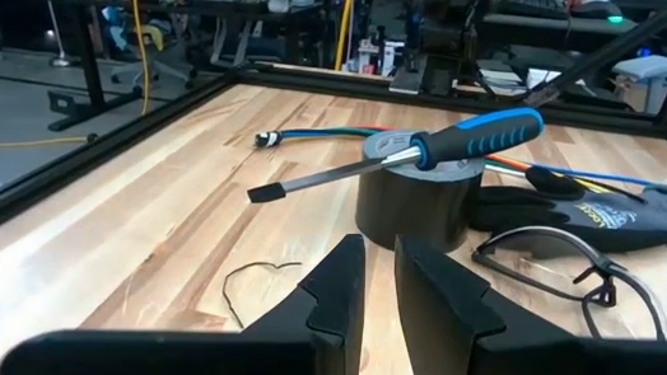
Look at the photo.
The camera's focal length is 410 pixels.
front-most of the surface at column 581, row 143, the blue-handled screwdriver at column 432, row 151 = blue-handled screwdriver at column 432, row 151
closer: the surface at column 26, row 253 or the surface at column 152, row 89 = surface at column 26, row 253
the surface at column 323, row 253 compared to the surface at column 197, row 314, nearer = surface at column 197, row 314
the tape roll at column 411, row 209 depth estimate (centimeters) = 33.2
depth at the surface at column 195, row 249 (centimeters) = 34.1
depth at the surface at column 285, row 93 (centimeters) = 74.9
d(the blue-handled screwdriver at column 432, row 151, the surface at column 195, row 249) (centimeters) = 20.9
